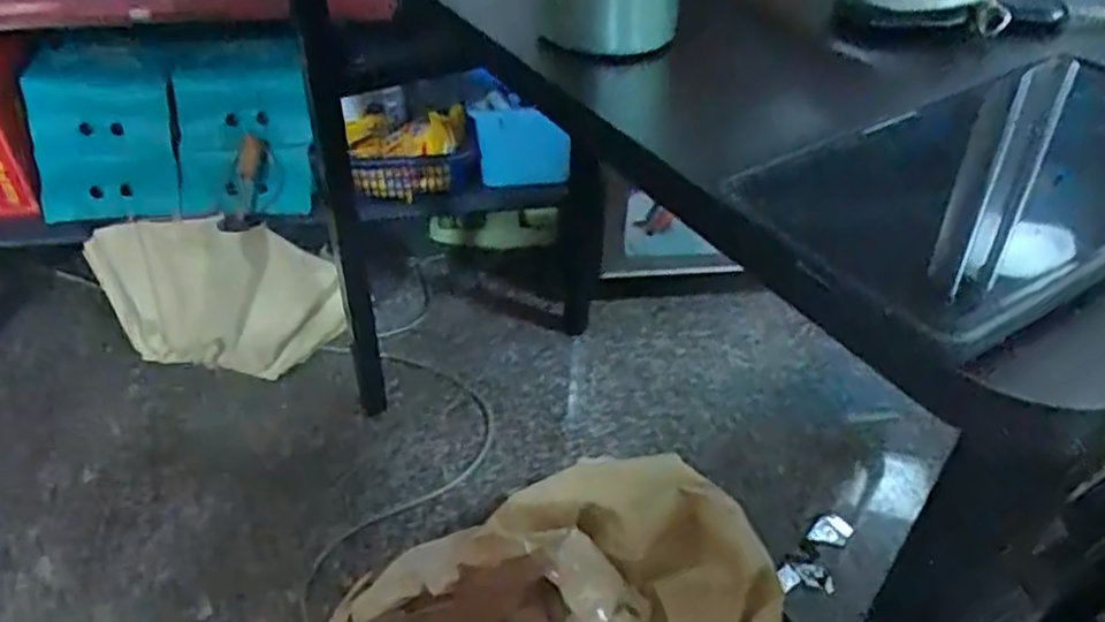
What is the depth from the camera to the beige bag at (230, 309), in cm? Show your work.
Opposite edges: (86, 261), (343, 302)
Real size across the line of sight ≈ 37.8 cm
Apparent size = √((343 − 86)² + (302 − 261)²) = 260 px
Focal length ≈ 800 px
Distance = focal length × real size ÷ apparent size = 800 × 37.8 ÷ 260 = 116.3 cm
